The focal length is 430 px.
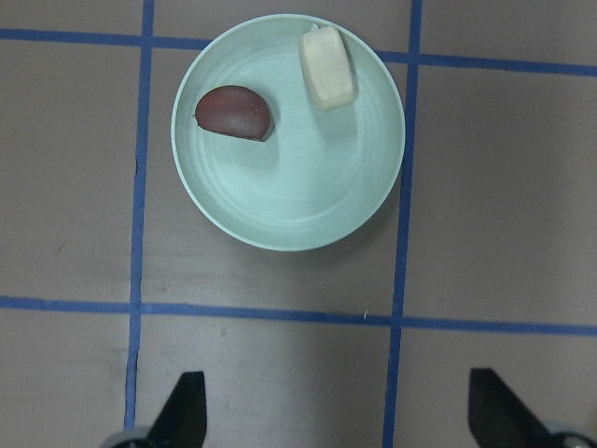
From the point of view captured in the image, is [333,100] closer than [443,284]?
Yes

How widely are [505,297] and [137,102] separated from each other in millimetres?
384

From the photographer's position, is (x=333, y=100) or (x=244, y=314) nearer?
(x=333, y=100)

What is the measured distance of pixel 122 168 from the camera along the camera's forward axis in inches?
15.45

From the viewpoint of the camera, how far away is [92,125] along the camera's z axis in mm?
390

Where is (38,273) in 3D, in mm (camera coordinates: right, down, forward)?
(-242, 46, 395)

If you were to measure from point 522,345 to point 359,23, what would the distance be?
1.104 ft

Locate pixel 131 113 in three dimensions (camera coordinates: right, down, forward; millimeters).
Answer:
(-154, -100, 390)

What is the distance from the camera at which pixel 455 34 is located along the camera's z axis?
15.49 inches

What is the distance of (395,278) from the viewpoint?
40.2cm

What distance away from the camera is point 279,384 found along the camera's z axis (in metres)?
0.40

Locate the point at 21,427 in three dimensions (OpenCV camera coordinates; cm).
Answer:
(-26.3, 19.2, 40.1)

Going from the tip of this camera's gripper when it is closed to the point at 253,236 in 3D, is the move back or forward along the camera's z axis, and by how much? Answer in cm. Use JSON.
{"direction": "forward", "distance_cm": 21.9}

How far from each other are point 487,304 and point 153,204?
0.32m

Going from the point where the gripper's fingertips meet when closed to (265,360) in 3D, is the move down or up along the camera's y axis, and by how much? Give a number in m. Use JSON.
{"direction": "down", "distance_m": 0.070}

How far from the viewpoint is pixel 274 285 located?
1.313 feet

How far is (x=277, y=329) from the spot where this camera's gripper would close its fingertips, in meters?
0.25

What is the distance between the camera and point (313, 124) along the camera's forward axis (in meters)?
0.39

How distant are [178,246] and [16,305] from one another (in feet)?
0.52

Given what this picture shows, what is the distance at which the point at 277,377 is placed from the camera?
404mm

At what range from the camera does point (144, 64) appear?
0.39 meters

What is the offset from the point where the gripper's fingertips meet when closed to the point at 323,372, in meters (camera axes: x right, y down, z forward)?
(0.008, 0.082, 0.244)

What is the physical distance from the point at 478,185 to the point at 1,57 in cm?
45.0

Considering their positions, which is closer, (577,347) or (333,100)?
(333,100)

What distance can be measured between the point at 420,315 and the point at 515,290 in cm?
9.3
